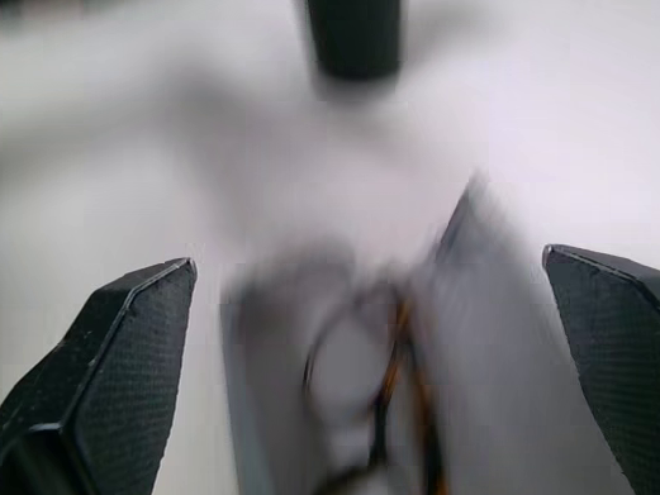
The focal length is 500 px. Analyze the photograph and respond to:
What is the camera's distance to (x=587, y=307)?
0.289 feet

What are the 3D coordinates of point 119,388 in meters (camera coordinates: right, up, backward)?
(-0.028, -0.019, -0.066)

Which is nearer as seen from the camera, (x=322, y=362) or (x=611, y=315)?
(x=611, y=315)

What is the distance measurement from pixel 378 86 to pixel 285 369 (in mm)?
205

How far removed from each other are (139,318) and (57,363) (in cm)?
1.4

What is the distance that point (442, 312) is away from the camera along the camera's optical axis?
203 mm

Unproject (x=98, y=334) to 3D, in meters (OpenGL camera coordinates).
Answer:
(-0.031, -0.012, -0.066)

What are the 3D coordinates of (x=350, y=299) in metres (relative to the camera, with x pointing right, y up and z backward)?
(0.009, -0.022, -0.215)

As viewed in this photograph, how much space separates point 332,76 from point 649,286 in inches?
10.96

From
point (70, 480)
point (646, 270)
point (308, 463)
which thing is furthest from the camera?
point (308, 463)

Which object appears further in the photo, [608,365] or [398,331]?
[398,331]

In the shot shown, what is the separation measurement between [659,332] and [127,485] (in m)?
0.075

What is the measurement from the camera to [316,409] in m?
0.186

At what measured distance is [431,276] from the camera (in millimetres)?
215

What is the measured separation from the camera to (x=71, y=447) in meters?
0.057

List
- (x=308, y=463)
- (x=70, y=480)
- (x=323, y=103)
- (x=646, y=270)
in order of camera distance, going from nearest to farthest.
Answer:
(x=70, y=480) → (x=646, y=270) → (x=308, y=463) → (x=323, y=103)

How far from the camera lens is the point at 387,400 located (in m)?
0.184

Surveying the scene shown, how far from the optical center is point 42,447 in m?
0.055

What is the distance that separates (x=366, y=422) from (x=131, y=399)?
12.5cm

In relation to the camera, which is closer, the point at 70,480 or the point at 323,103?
the point at 70,480

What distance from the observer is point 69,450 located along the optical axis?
5.6 cm

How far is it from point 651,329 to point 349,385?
13.2 centimetres

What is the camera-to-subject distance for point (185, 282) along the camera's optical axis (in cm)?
9.6
